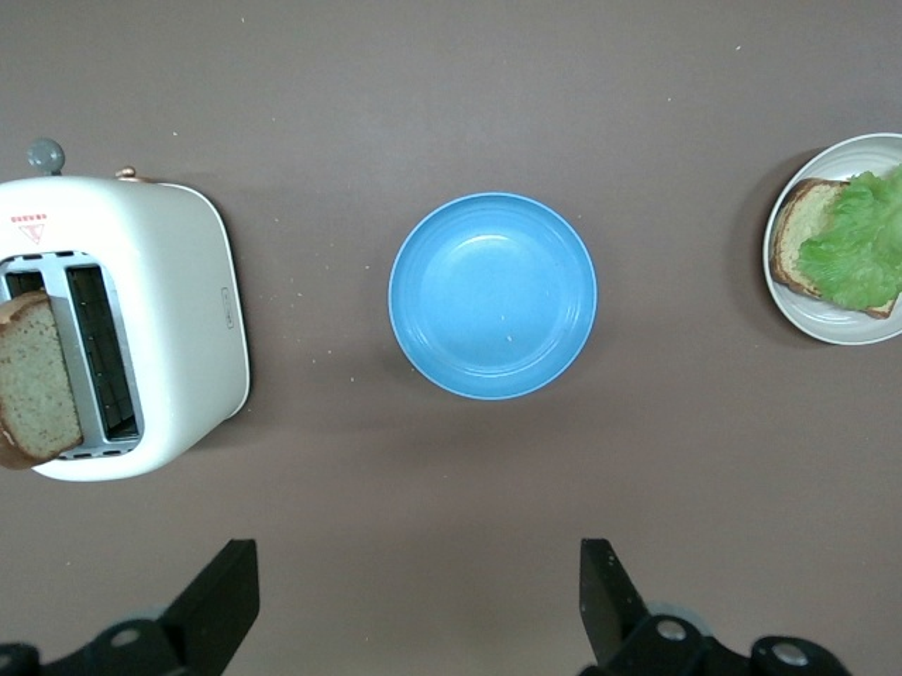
the blue plate width (real)	7.8 inches.
camera-to-toaster distance	14.7 inches.
